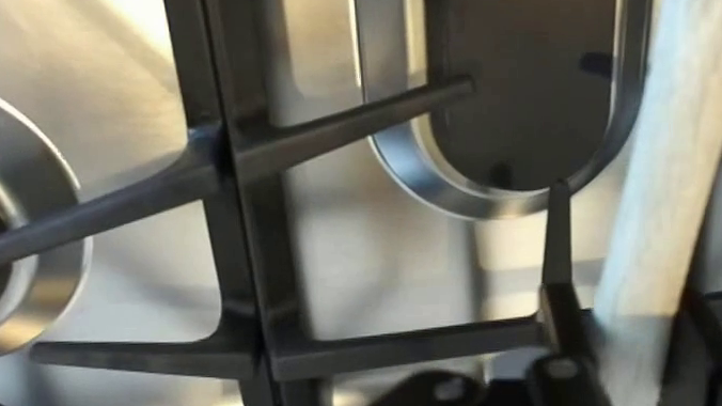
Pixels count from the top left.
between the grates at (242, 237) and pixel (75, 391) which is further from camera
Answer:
Pixel (75, 391)
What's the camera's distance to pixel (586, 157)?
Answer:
Roughly 315 mm
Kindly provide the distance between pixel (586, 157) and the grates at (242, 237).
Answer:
Roughly 141 mm
